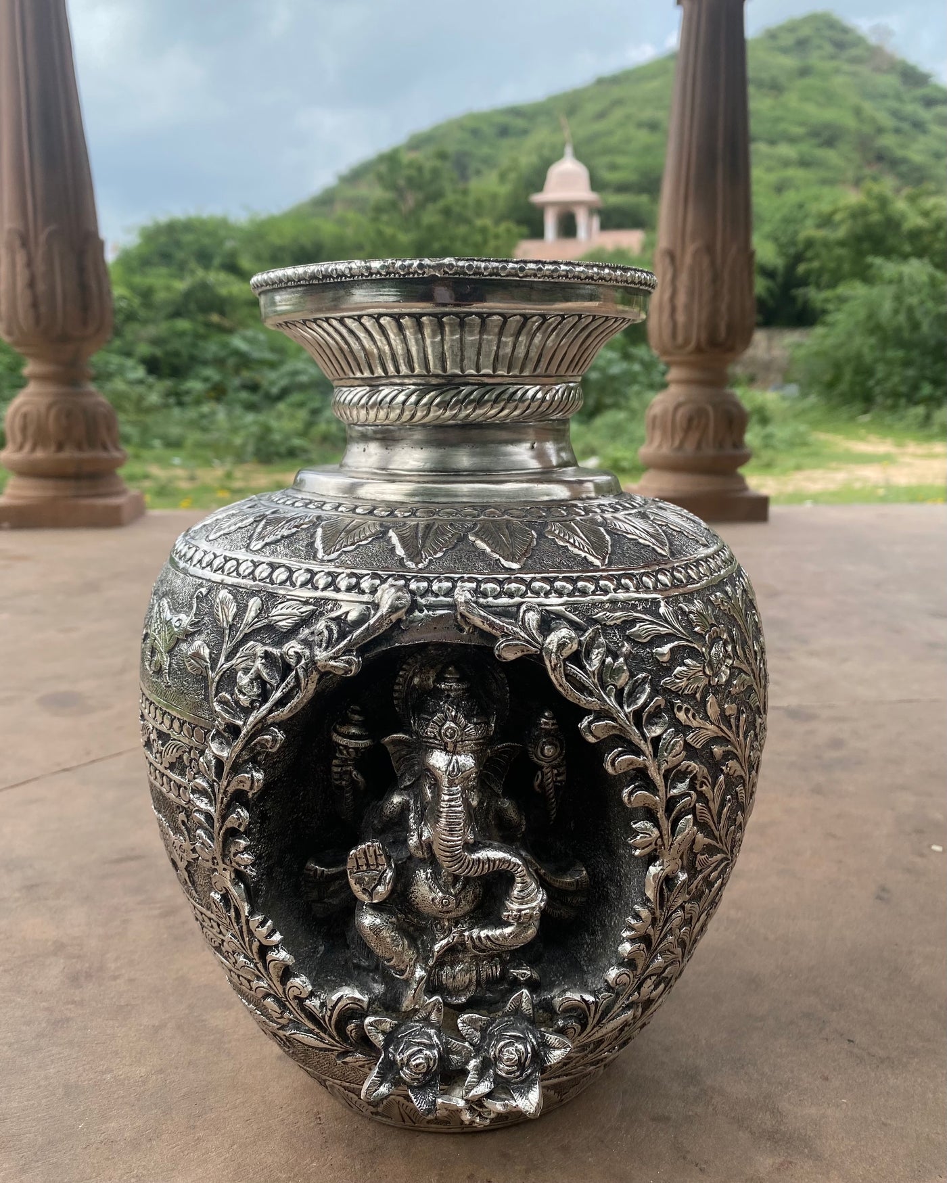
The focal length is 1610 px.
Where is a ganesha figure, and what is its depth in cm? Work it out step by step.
Location: (450, 846)
Opposite edges: (440, 666), (457, 1004)
Apparent size = sqrt((457 - 440)^2 + (1004 - 666)^2) = 338 px
True size: about 14.2 cm
Distance = focal length * true size / apparent size = 1610 * 14.2 / 338 = 67.6 cm
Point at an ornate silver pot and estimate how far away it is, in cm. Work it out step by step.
Location: (450, 709)
Opposite edges: (450, 1129), (456, 259)
Apparent size = sqrt((456 - 450)^2 + (1129 - 259)^2) = 870 px
True size: about 36.6 cm
Distance = focal length * true size / apparent size = 1610 * 36.6 / 870 = 67.7 cm
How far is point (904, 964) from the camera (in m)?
0.876
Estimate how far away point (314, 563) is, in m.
0.655
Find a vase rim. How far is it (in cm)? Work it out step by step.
Location: (452, 271)
Opposite edges: (250, 282), (651, 274)
Apparent size = sqrt((651 - 250)^2 + (282 - 274)^2) = 401 px
True size: about 16.5 cm
Distance = focal length * true size / apparent size = 1610 * 16.5 / 401 = 66.2 cm
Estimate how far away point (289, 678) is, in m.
0.640
